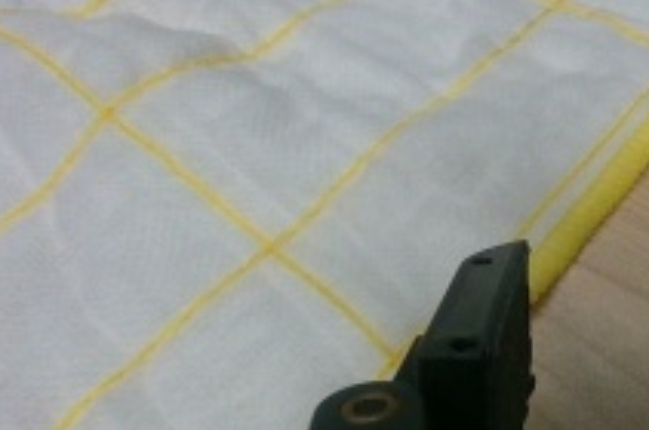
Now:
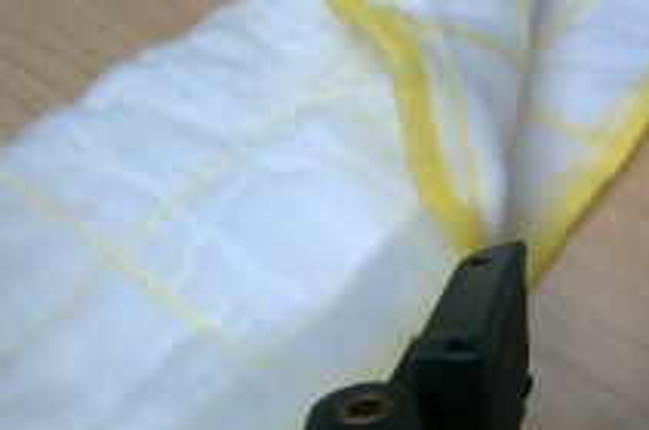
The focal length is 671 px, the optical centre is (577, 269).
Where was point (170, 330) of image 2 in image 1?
[215, 238]
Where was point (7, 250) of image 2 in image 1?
[38, 143]
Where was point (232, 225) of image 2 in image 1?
[283, 129]
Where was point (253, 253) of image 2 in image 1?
[306, 159]
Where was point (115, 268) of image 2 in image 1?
[155, 169]
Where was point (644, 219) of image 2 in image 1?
out of view
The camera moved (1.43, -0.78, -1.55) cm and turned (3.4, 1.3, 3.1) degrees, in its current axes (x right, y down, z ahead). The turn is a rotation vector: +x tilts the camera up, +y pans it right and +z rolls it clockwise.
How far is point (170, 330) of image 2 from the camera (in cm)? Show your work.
Match in image 1: (215, 238)
Lens distortion: small
Without the rotation = (215, 238) rotated by (-3.4, -1.3, -3.1) degrees = (195, 298)
Parallax in y = 298 - 330 = -32 px
Pixels from centre = 298 - 269 = 29 px
Depth = (focal length · move down - pixels from centre · move ahead) / parallax = (671 · (-0.78) - 29 · (-1.55)) / (-32) = (-523.38 - (-44.95)) / (-32) = -478.43 / (-32) = 15.0 cm
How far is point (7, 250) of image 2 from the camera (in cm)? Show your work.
Match in image 1: (38, 143)
Lens distortion: small
Without the rotation = (38, 143) rotated by (-3.4, -1.3, -3.1) degrees = (12, 212)
Parallax in y = 212 - 250 = -38 px
Pixels from centre = 212 - 269 = -57 px
Depth = (focal length · move down - pixels from centre · move ahead) / parallax = (671 · (-0.78) - (-57) · (-1.55)) / (-38) = (-523.38 - 88.35) / (-38) = -611.73 / (-38) = 16.1 cm
